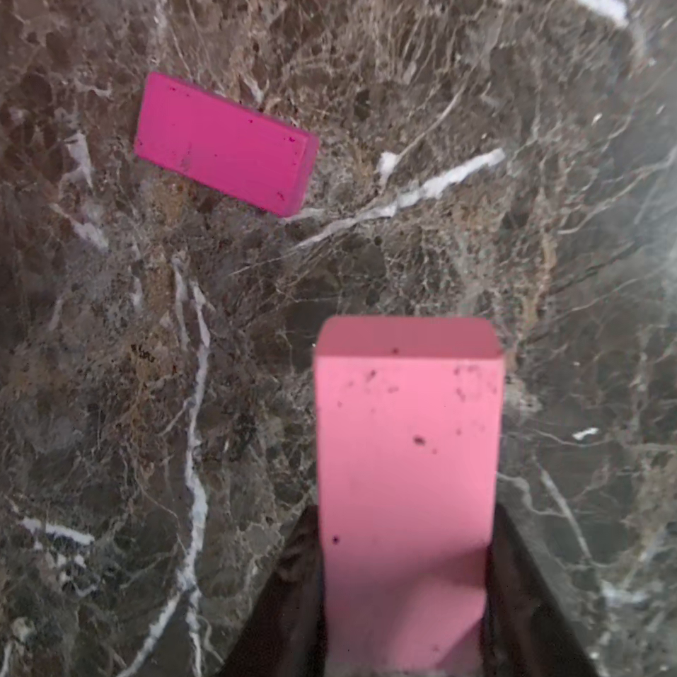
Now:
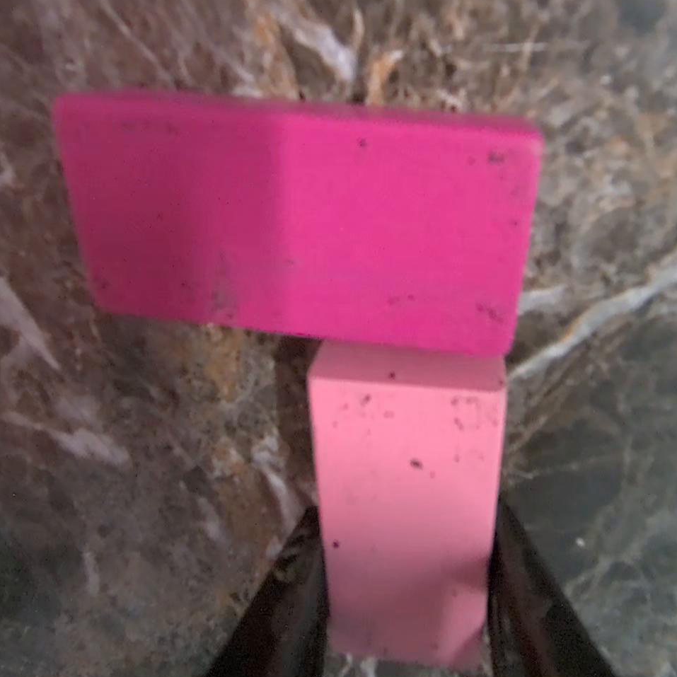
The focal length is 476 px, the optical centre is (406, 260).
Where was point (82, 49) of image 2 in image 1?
[161, 56]
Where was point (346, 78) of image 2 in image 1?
[259, 101]
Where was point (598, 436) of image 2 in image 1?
[328, 286]
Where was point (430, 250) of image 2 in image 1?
[265, 166]
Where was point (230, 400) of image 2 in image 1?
[170, 225]
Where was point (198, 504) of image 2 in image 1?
[134, 281]
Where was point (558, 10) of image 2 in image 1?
[335, 103]
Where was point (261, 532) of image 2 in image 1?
[161, 306]
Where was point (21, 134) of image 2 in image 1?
[121, 78]
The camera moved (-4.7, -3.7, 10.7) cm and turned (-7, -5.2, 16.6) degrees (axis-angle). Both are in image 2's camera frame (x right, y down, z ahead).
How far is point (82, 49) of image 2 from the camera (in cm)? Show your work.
Same point in image 1: (161, 56)
Lens distortion: small, but non-square pixels can throw off triangulation
Depth by eye ≈ 7.1 cm
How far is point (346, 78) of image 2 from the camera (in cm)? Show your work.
Same point in image 1: (259, 101)
Lens distortion: small, but non-square pixels can throw off triangulation
Depth by eye ≈ 6.8 cm
